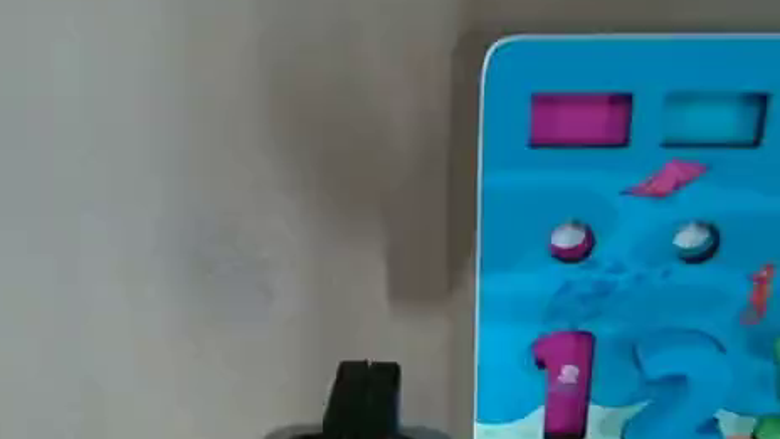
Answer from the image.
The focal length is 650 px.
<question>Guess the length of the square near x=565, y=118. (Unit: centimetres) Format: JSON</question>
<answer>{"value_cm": 2.4}</answer>
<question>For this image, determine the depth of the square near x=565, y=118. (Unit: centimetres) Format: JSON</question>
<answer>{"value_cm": 16.4}</answer>
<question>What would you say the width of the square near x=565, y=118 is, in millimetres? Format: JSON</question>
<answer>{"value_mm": 14}</answer>
